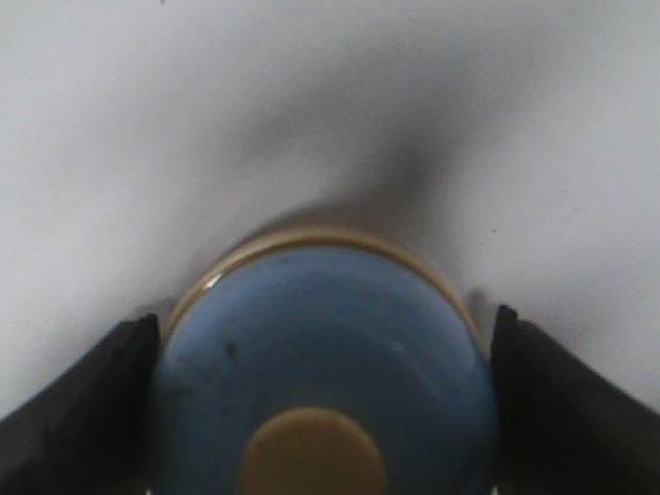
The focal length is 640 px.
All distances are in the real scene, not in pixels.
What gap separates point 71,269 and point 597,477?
0.092m

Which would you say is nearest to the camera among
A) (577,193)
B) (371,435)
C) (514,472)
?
(371,435)

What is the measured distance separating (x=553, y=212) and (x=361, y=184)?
3.8 centimetres

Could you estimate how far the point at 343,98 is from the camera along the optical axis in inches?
4.73

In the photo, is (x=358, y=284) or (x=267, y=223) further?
(x=267, y=223)

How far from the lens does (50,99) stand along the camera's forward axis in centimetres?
11.6

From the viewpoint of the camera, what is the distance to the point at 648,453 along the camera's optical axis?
2.81 inches

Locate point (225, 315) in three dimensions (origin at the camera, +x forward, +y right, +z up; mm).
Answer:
(89, -14, -9)

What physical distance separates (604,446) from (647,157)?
7.2 centimetres

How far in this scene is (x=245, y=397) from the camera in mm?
85

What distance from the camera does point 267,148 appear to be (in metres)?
0.120

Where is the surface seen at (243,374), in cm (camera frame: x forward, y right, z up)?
(8.5, -1.1, -1.7)

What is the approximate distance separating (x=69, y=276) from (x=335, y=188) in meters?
0.051

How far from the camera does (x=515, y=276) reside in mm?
125

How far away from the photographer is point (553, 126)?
124 mm

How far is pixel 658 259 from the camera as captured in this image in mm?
128

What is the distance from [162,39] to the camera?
117 millimetres

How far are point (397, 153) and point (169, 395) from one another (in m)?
0.061

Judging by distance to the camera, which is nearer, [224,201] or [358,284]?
[358,284]

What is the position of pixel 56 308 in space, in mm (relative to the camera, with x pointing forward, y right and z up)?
(119, -50, -11)

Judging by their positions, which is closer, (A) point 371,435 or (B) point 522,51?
(A) point 371,435

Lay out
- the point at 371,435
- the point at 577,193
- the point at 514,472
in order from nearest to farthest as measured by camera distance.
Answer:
the point at 371,435 → the point at 514,472 → the point at 577,193

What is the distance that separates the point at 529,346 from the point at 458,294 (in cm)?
2.5
